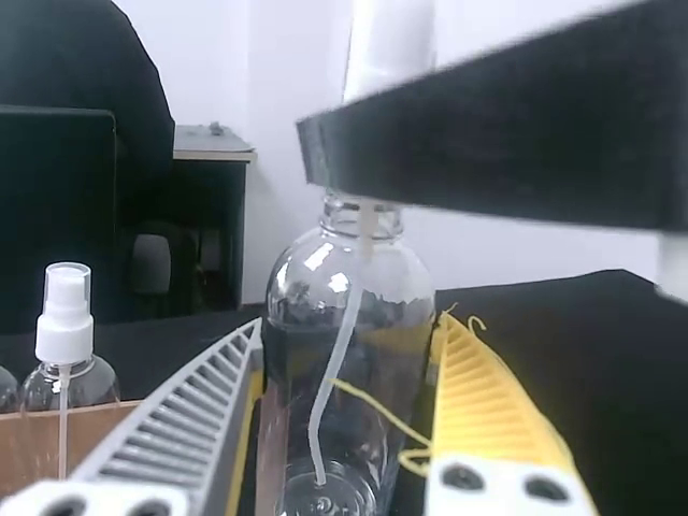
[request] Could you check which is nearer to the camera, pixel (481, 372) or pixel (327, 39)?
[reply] pixel (481, 372)
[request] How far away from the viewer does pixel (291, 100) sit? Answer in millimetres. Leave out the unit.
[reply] 1721
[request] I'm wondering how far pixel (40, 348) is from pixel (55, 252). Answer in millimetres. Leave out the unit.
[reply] 519
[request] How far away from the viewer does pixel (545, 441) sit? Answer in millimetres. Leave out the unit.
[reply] 82
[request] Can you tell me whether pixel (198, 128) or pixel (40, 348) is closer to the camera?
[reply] pixel (40, 348)
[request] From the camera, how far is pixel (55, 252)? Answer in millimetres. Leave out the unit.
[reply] 671
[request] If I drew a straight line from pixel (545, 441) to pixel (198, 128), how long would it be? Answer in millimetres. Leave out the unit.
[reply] 1908
